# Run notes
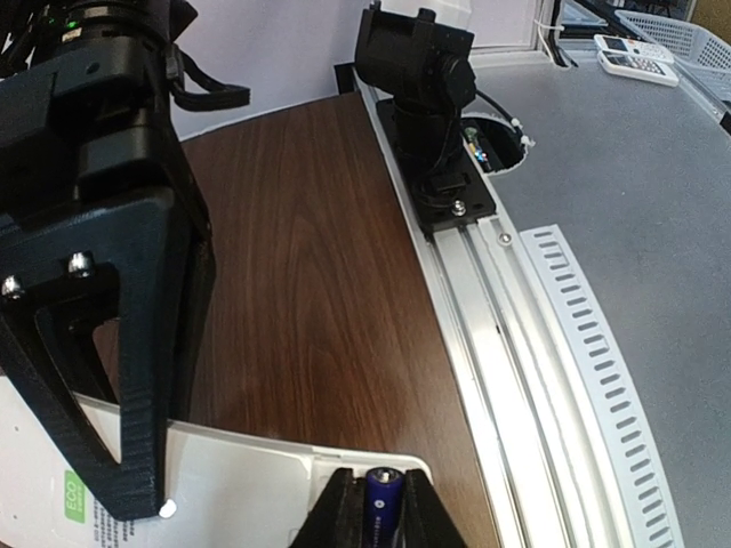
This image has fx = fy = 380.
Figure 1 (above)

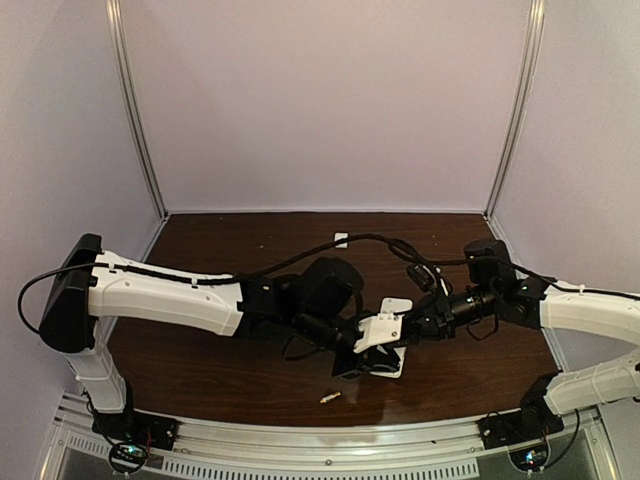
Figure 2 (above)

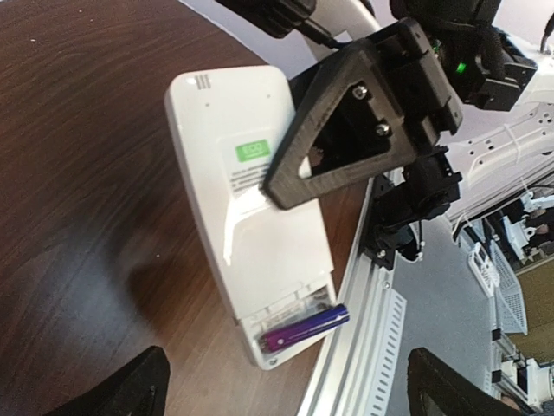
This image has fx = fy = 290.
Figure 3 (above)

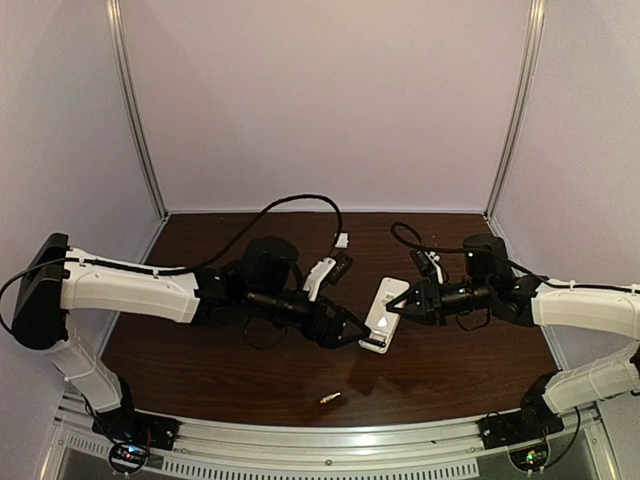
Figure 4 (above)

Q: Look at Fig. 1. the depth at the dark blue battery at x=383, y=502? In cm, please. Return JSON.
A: {"answer_cm": 8.3}
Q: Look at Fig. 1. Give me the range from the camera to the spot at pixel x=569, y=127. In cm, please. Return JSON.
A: {"answer_cm": 37.3}
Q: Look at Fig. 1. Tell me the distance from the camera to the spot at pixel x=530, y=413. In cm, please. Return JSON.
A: {"answer_cm": 23.7}
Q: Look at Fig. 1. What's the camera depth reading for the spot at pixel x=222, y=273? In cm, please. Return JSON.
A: {"answer_cm": 32.4}
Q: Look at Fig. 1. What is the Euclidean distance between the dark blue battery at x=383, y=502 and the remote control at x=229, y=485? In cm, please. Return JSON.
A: {"answer_cm": 3.8}
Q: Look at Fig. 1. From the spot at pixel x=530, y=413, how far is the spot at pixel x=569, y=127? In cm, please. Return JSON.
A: {"answer_cm": 32.0}
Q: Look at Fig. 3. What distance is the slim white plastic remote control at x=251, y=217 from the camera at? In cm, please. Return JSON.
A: {"answer_cm": 11.4}
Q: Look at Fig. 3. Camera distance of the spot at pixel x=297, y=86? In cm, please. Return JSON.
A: {"answer_cm": 13.4}
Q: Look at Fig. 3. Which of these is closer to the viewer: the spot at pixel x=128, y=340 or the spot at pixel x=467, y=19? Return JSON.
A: {"answer": "spot at pixel x=467, y=19"}
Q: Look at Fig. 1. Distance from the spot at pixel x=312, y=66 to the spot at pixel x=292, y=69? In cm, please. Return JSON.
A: {"answer_cm": 2.7}
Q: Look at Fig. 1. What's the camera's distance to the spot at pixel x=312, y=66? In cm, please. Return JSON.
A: {"answer_cm": 46.3}
